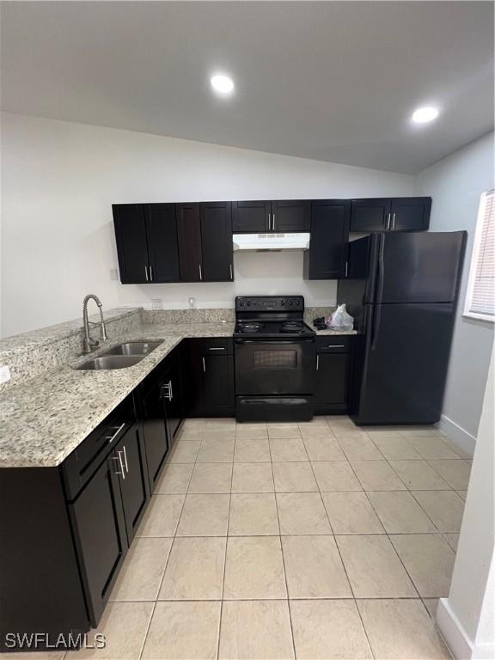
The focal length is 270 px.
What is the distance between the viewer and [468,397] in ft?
7.45

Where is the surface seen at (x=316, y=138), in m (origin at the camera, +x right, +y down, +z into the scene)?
(0.62, -1.71, 2.39)

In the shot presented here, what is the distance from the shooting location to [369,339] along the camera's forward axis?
2402mm

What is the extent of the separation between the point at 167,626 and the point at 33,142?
161 inches

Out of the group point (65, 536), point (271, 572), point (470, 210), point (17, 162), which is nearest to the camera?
point (65, 536)

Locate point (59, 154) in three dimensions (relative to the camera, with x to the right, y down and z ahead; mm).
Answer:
(-1977, -1850, 2814)

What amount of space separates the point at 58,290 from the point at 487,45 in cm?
387

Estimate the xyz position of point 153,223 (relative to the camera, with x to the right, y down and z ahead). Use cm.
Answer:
(-94, -106, 266)

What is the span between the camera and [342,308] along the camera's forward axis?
271 cm

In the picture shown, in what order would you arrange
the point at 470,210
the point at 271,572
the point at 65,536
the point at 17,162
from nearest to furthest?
the point at 65,536, the point at 271,572, the point at 470,210, the point at 17,162

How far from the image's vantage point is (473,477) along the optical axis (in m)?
0.99

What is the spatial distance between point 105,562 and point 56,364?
1168 mm

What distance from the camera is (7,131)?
9.00 ft

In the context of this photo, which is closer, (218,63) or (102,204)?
(218,63)

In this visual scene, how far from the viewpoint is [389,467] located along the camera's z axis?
2.10 metres

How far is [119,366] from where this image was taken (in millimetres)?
2080

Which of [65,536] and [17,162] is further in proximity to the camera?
[17,162]

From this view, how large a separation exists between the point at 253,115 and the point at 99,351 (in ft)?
7.32

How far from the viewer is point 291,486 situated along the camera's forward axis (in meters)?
1.92

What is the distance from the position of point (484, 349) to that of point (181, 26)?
9.53ft

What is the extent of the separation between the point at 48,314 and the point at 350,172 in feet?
12.2

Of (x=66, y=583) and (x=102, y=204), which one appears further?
(x=102, y=204)

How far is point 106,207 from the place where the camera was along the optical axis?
2.92 m
